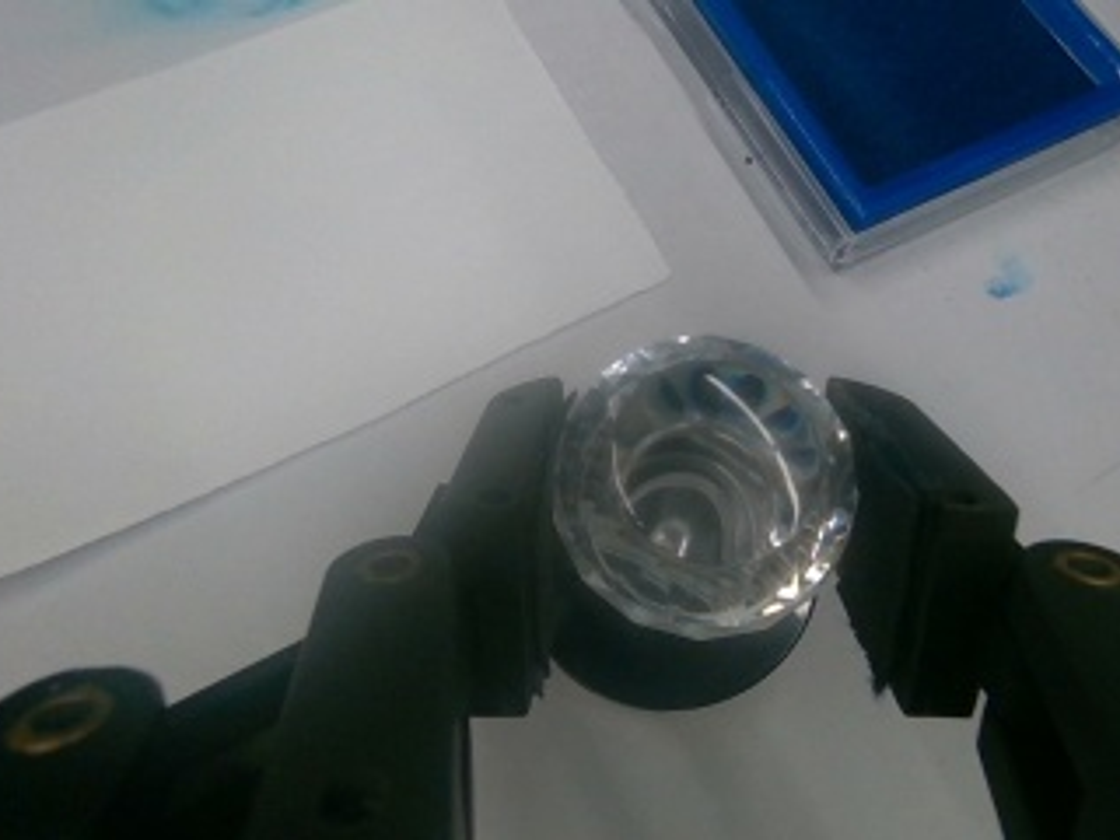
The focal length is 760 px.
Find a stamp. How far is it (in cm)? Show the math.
Location: (705, 484)
Edges: (558, 523), (852, 523)
Apparent size = 852 - 558 = 294 px
Physical size ~ 3.2 cm
Depth = focal length * physical size / apparent size = 760 * 3.2 / 294 = 8.3 cm
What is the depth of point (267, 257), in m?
0.166
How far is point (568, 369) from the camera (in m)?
0.162
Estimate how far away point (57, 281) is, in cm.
16.1
